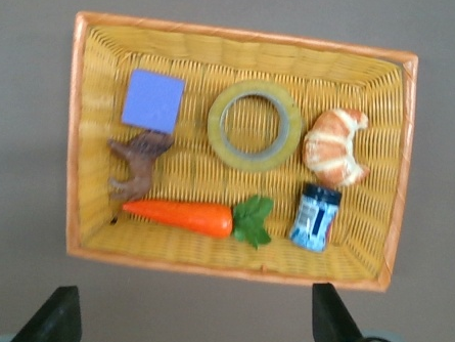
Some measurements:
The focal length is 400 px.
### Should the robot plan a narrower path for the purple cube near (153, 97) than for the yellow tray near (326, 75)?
yes

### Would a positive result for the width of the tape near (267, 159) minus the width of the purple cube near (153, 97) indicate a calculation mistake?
no

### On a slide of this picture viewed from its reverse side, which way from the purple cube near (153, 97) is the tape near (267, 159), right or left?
left

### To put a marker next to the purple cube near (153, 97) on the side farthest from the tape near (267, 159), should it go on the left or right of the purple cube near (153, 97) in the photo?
left

